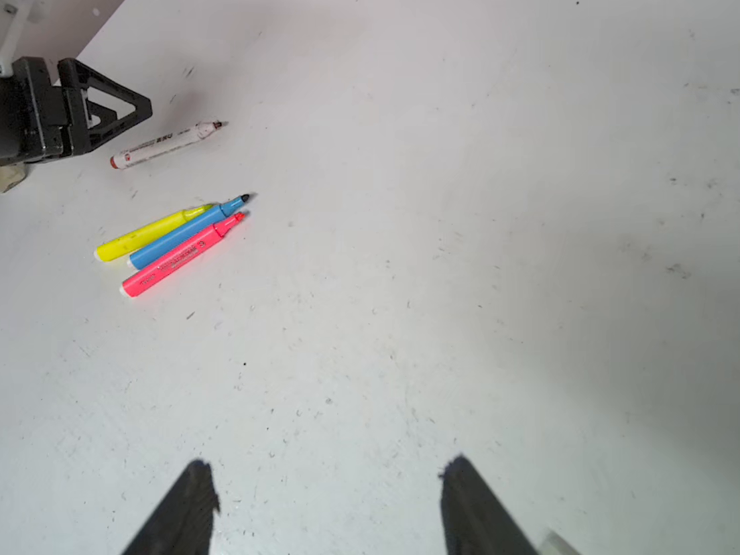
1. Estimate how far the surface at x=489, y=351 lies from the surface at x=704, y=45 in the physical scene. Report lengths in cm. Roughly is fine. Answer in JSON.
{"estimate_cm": 25}
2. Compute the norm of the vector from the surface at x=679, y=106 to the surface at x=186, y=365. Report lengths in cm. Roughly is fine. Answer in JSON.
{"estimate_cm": 39}
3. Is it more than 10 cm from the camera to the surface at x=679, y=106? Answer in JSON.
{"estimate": true}
